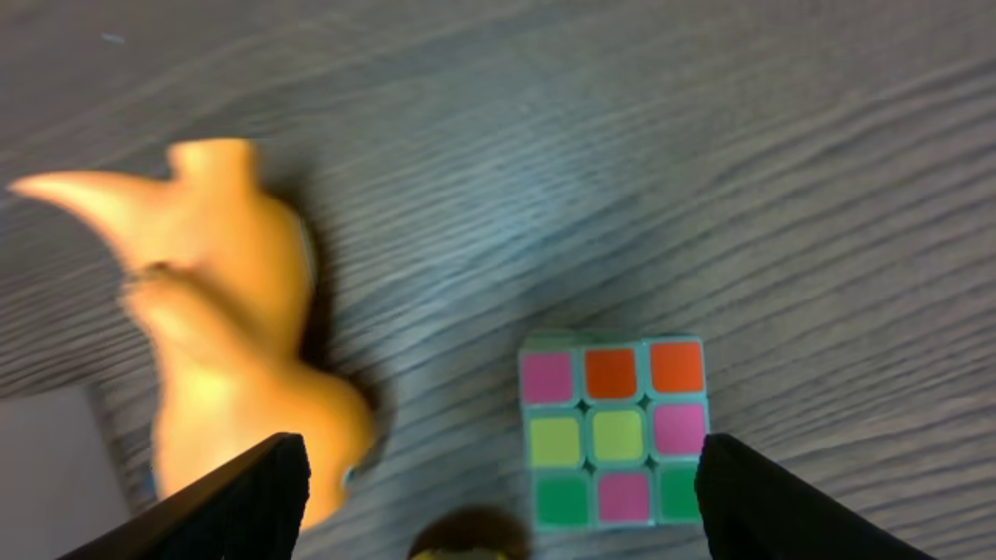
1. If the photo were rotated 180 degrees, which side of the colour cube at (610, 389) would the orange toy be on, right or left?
right
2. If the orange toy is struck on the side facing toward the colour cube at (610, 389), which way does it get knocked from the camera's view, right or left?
left
